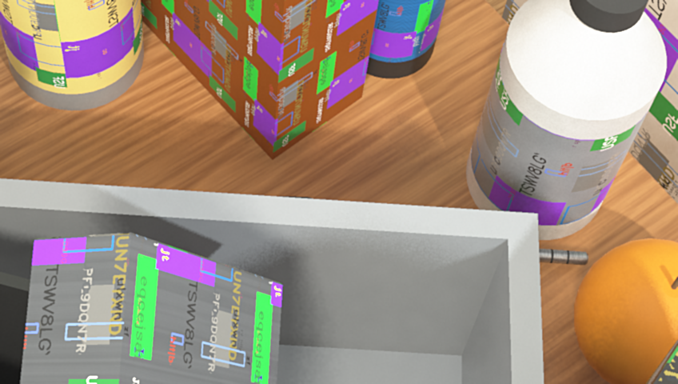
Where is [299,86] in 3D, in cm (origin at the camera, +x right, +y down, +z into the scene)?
(-1.8, -4.7, 65.8)

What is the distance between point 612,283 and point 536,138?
0.070 metres

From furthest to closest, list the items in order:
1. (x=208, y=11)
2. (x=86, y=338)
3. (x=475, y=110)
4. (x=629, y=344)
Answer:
(x=475, y=110)
(x=208, y=11)
(x=629, y=344)
(x=86, y=338)

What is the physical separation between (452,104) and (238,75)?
0.115 meters

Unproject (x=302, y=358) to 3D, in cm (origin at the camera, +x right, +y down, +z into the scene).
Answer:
(-1.6, 7.4, 65.0)

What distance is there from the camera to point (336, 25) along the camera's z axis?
2.090 ft

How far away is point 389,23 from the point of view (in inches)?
27.00

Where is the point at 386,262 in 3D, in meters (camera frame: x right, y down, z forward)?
(0.019, 0.027, 0.575)

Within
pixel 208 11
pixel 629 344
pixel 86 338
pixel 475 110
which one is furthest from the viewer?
pixel 475 110

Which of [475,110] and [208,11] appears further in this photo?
[475,110]

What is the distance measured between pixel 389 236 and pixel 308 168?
0.495 ft

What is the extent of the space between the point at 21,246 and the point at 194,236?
70 mm

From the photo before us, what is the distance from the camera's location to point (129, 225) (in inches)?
21.81

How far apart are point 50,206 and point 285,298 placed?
0.112m

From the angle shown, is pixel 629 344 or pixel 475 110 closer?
pixel 629 344

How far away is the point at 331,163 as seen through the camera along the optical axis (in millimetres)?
702

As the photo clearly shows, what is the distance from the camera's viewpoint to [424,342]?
645 mm

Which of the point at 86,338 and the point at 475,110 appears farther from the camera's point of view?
the point at 475,110

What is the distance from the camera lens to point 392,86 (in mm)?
725

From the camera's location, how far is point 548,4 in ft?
1.960

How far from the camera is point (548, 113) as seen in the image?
59.9cm

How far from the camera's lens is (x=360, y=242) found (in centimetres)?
56.1

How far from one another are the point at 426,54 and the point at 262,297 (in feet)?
0.833
